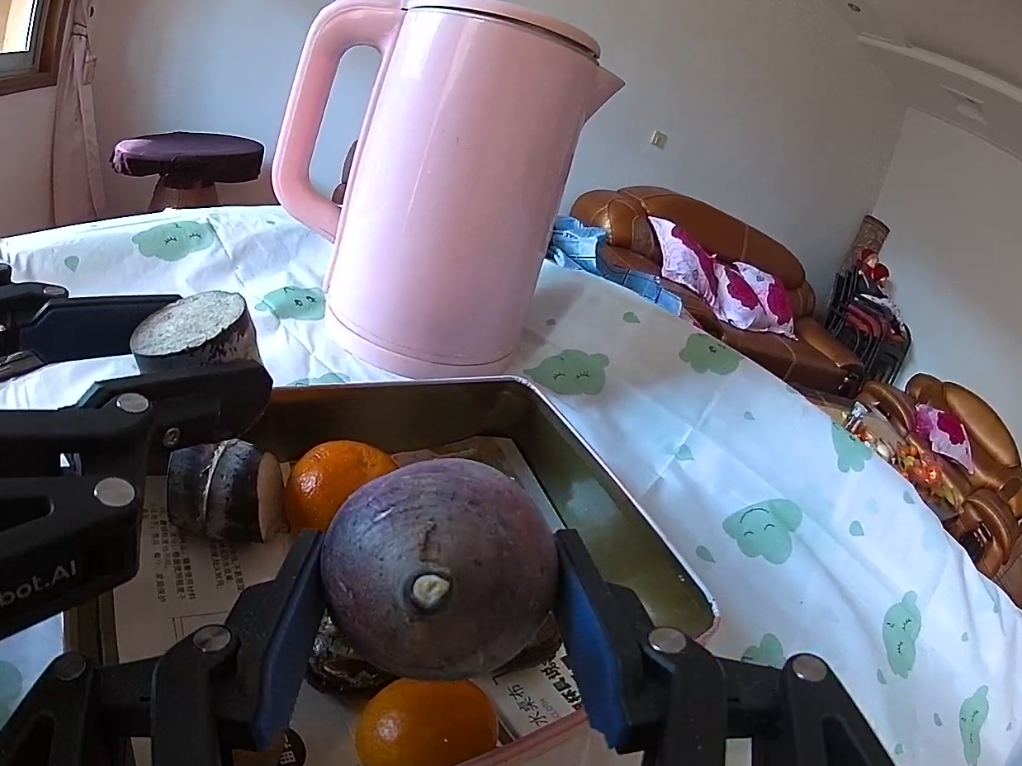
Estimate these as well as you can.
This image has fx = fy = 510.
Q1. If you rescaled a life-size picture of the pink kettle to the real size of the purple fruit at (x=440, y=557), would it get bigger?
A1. No

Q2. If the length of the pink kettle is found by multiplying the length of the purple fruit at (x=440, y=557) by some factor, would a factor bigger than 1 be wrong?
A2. No

